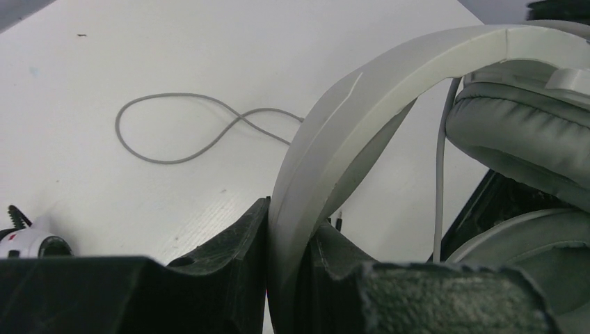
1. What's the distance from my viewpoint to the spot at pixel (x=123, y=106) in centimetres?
44.1
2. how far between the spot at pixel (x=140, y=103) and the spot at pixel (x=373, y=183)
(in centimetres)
37.7
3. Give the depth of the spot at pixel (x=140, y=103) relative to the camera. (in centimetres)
44.7
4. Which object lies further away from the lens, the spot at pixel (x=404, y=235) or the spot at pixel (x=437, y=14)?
spot at pixel (x=437, y=14)
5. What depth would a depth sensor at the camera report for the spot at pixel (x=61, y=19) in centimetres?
45.5
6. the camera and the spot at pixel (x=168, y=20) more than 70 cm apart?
No.
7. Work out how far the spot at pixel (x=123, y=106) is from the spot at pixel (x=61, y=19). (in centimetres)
17.3
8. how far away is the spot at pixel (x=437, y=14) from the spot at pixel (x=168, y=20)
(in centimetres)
50.3
